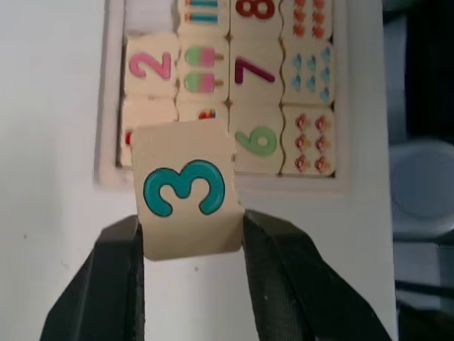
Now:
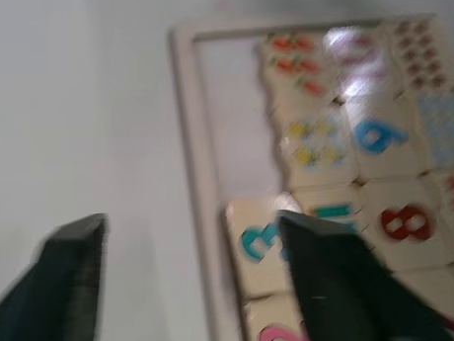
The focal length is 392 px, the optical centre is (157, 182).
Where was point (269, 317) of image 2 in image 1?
[140, 48]
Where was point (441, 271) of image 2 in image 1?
[268, 41]
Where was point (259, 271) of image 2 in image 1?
[141, 19]
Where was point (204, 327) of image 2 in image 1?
[96, 48]
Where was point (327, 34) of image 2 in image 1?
out of view
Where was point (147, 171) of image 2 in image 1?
out of view
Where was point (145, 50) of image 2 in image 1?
out of view
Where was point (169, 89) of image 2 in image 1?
out of view
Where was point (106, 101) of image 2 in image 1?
out of view
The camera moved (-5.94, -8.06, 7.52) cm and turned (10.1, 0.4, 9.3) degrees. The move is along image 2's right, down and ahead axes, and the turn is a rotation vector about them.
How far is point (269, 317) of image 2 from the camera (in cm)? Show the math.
Match in image 1: (140, 48)
Lens distortion: small
Corrected for the turn = (140, 48) rotated by (-10.1, -0.4, -9.3) degrees = (123, 126)
Shift in y = 126 - 317 = -191 px
Pixels from centre = 126 - 182 = -56 px
Depth = (focal length * move down - pixels from centre * move ahead) / shift = (392 * (-8.06) - (-56) * 7.52) / (-191) = (-3159.52 - (-421.12)) / (-191) = -2738.4 / (-191) = 14.3 cm
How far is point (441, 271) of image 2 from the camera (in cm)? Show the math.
Match in image 1: (268, 41)
Lens distortion: small
Corrected for the turn = (268, 41) rotated by (-10.1, -0.4, -9.3) degrees = (242, 100)
Shift in x = 242 - 441 = -199 px
Pixels from centre = 242 - 157 = 85 px
Depth = (focal length * move right - pixels from centre * move ahead) / shift = (392 * (-5.94) - 85 * 7.52) / (-199) = (-2328.48 - 639.2) / (-199) = -2967.68 / (-199) = 14.9 cm
